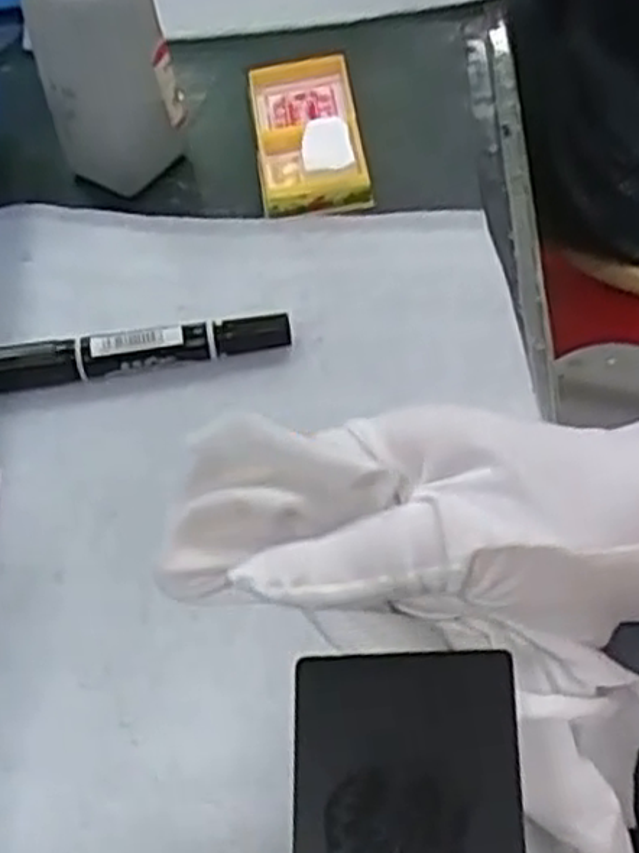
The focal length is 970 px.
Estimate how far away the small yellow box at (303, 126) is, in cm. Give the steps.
Edge pixels: (295, 60), (320, 212)
Real size ≈ 8.1 cm
Apparent size = √((320 - 295)² + (212 - 60)²) = 154 px
Distance from the camera = focal length × real size / apparent size = 970 × 8.1 / 154 = 51.0 cm
